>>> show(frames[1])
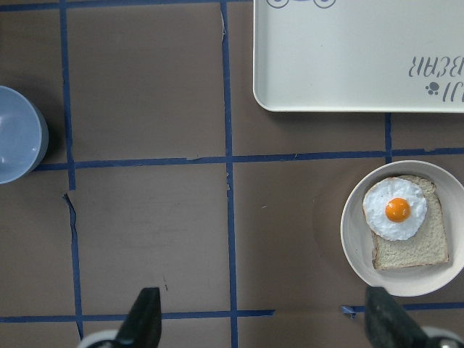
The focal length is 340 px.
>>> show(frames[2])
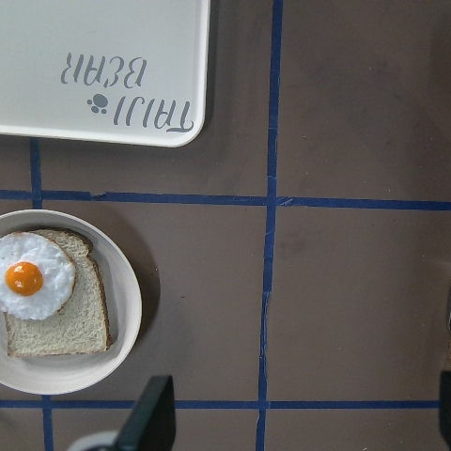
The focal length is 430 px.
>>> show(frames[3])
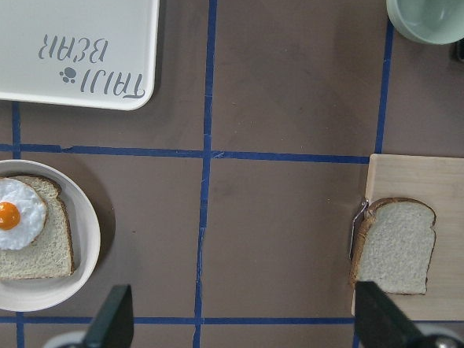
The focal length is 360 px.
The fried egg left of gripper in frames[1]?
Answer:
no
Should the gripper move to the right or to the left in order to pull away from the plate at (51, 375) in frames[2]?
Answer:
right
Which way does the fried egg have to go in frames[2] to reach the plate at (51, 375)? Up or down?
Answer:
down
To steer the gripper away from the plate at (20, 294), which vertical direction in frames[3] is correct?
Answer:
up
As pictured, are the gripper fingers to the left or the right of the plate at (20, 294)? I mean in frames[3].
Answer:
right
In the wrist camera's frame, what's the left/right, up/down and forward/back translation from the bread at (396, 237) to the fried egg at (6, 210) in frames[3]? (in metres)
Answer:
left by 0.501 m, up by 0.044 m, back by 0.050 m
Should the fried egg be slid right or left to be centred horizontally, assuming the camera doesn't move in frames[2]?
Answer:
right
